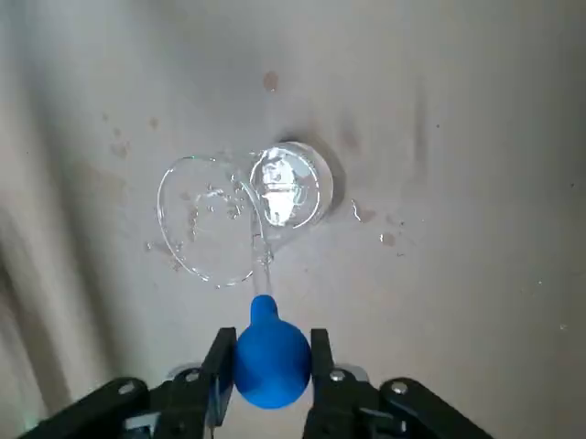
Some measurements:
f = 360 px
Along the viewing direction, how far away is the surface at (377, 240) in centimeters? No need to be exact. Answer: ~31 cm
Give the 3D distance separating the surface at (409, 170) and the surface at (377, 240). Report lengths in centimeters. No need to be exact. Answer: ~7 cm
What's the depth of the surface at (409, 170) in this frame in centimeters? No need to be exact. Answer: ~28 cm
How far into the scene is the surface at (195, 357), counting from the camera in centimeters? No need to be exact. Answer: ~49 cm
